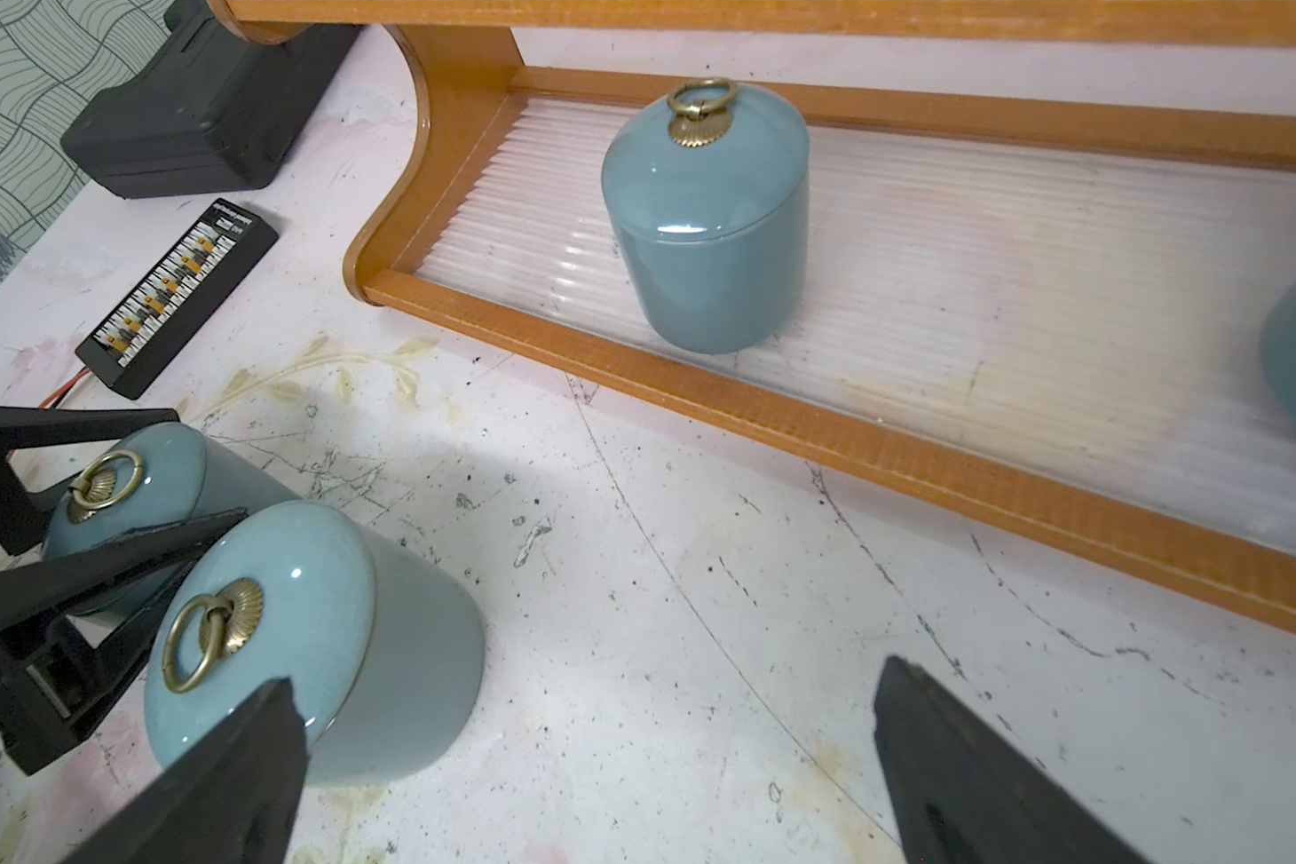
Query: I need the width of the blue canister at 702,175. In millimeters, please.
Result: 70 millimeters
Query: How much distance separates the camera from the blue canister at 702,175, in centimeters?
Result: 20.1 centimeters
